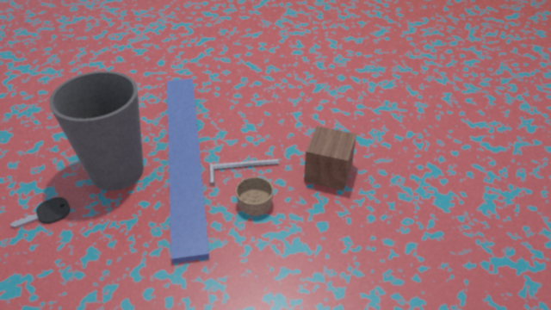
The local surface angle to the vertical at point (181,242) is 90°.
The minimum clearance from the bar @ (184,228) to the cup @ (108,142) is 2.4 centimeters.
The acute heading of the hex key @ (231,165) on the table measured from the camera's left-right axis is 7°.
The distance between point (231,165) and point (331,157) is 10.0 centimeters.
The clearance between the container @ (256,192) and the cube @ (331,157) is 3.5 centimeters.
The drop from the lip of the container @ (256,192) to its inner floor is 1.2 centimeters.
